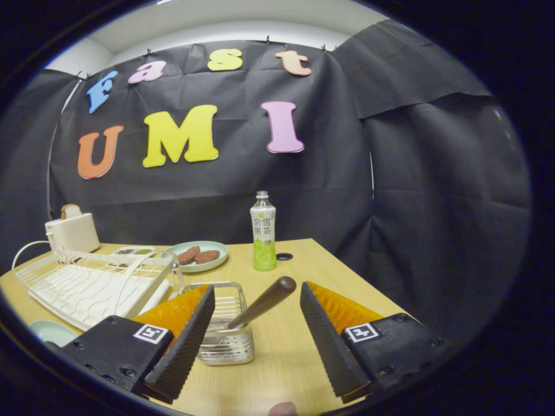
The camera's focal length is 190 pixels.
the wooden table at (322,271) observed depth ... 40.9 centimetres
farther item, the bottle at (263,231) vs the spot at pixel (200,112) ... The spot at pixel (200,112)
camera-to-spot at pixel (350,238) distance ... 84.7 centimetres
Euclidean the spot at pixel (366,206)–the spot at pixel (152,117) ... 112.6 centimetres
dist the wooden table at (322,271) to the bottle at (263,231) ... 17.9 centimetres
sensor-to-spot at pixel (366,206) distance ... 82.4 centimetres
